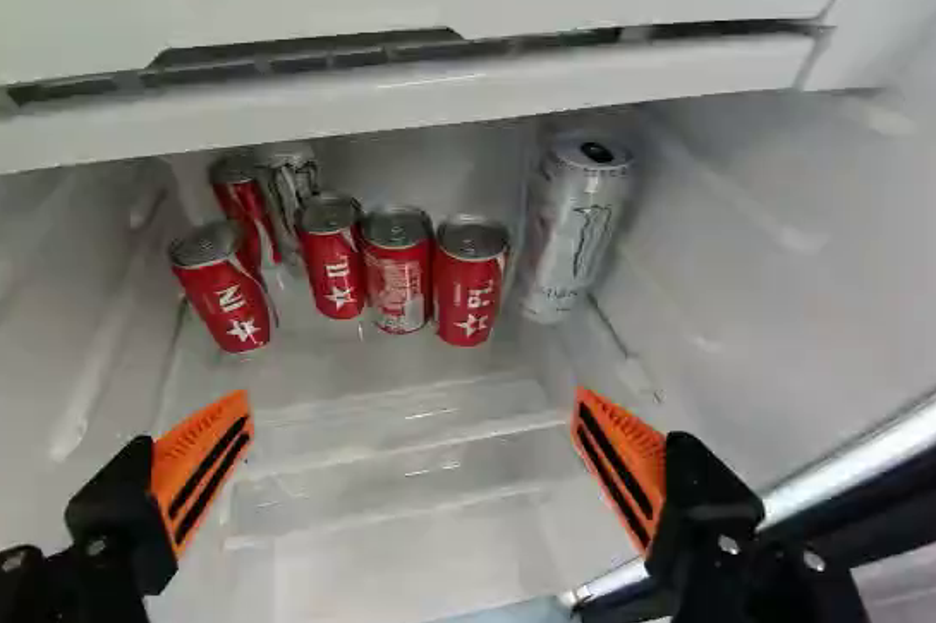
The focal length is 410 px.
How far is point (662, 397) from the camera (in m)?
0.317
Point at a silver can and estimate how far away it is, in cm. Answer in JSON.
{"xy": [581, 186], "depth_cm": 27.4}
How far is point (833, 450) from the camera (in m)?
0.199
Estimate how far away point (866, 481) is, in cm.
19.1
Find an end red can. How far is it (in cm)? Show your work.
Location: (225, 292)
Opposite edges: (199, 228), (245, 350)
Span in the image = √((245 - 199)² + (350 - 228)²) = 130 px
True span ≈ 10.6 cm
Distance from the camera = focal length × true span / span in the image = 410 × 10.6 / 130 = 33.4 cm
